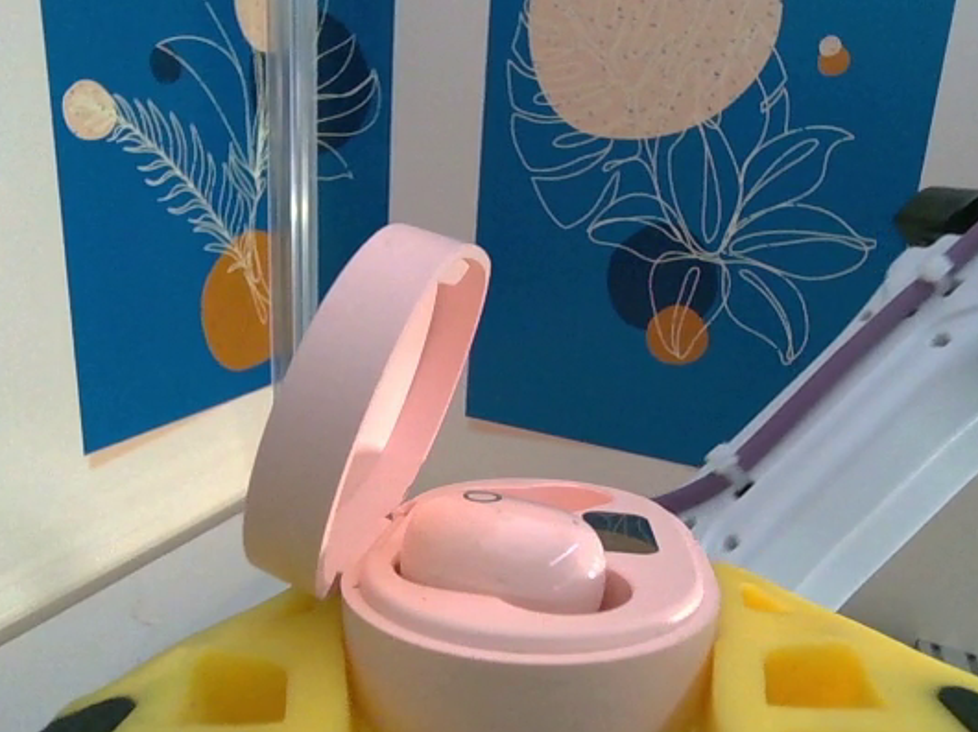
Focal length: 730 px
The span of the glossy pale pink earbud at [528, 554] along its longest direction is 0.020 metres.
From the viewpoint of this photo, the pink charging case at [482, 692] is 0.059 metres away.
